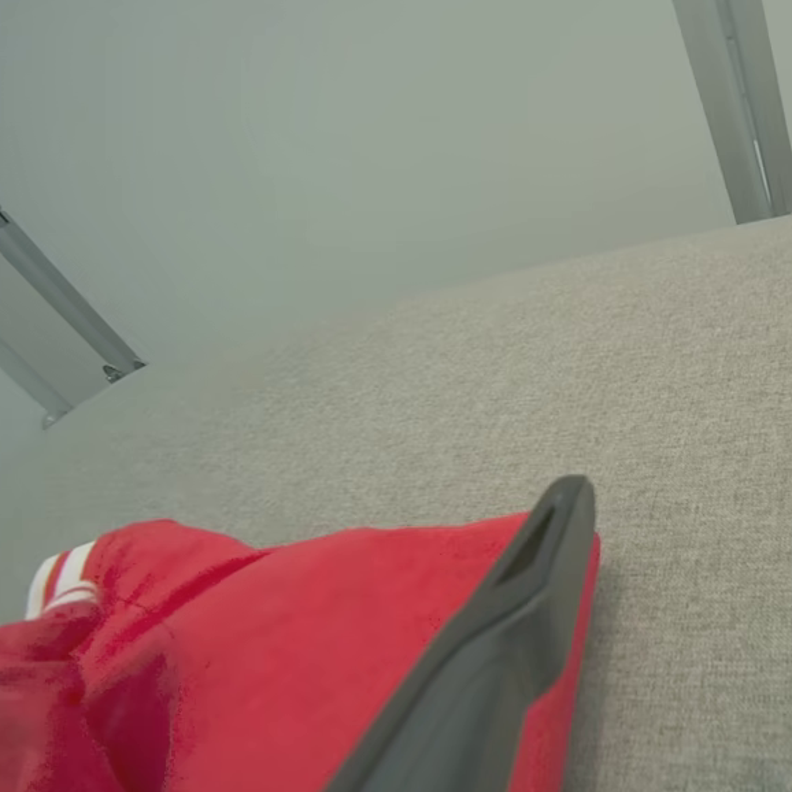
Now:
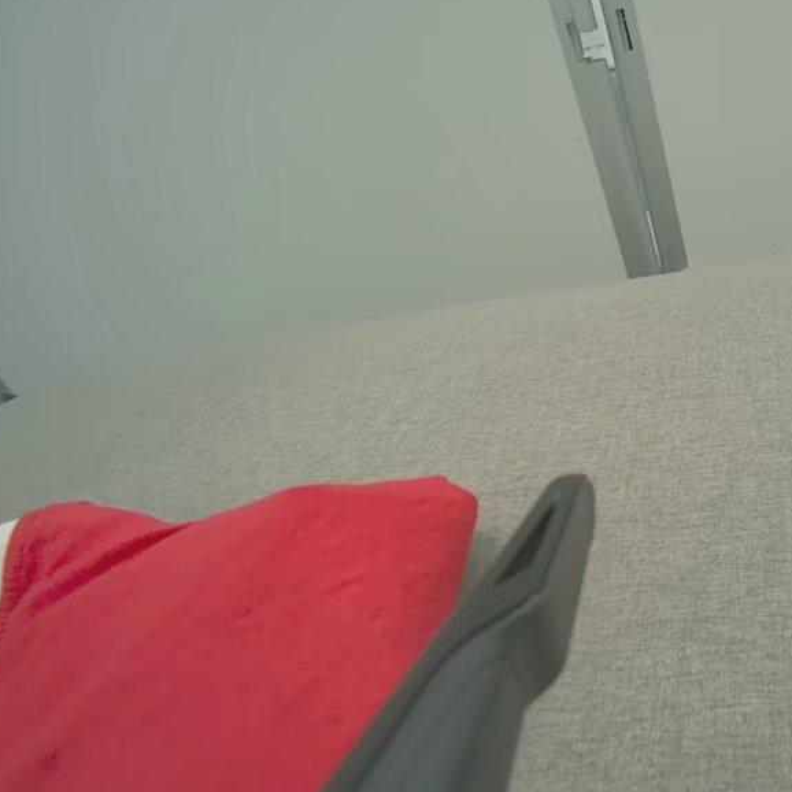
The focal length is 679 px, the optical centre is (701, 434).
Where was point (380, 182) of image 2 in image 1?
[469, 129]
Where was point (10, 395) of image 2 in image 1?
[139, 363]
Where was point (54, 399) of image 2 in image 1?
[160, 378]
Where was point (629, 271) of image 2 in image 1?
[737, 213]
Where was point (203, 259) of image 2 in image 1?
[302, 222]
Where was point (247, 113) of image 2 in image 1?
[331, 62]
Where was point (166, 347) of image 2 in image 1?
[275, 312]
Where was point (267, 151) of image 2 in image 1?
[354, 103]
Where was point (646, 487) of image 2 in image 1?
out of view
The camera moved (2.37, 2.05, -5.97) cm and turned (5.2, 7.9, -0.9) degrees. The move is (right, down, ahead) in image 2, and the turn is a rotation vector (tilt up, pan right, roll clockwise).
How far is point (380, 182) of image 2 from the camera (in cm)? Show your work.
In image 1: (469, 129)
Lens distortion: small
Without the rotation = (469, 129) rotated by (-5.2, -7.9, 0.9) degrees = (374, 181)
Shift in x = 374 - 380 = -6 px, too small to triangulate
Depth by eye ≈ 74.1 cm
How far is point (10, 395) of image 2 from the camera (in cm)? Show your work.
In image 1: (139, 363)
Lens distortion: too large to triangulate
Depth by eye ≈ 96.6 cm
